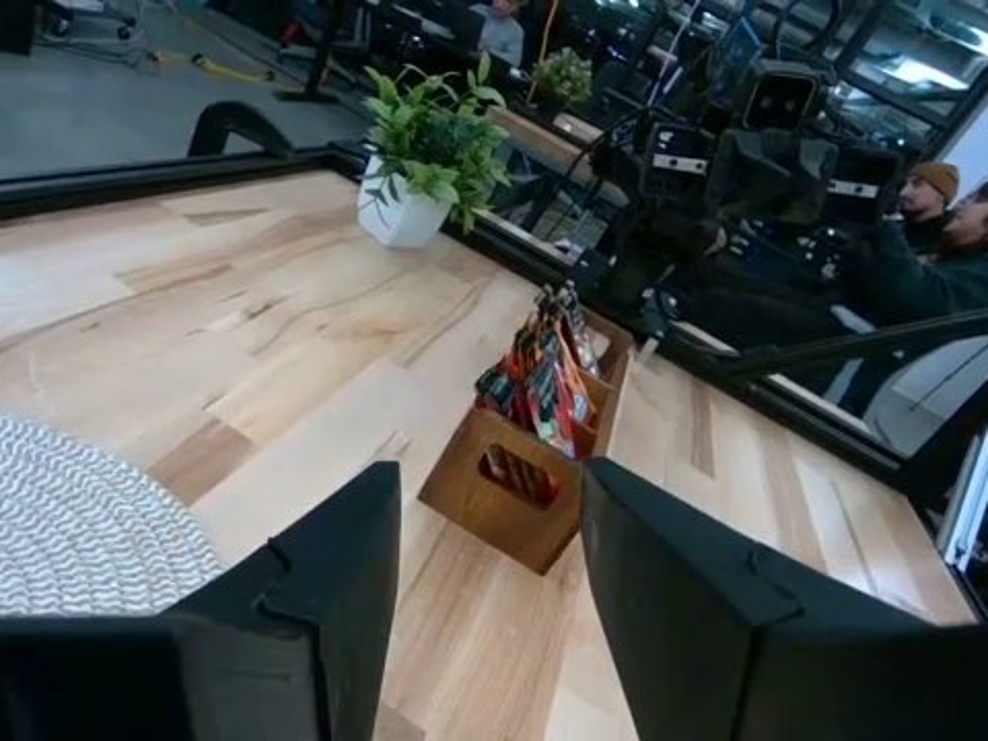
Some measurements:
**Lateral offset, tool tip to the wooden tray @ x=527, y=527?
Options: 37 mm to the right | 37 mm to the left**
37 mm to the right

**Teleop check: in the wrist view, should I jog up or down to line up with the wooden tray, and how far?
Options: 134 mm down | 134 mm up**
134 mm down

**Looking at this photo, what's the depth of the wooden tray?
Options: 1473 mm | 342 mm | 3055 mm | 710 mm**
342 mm

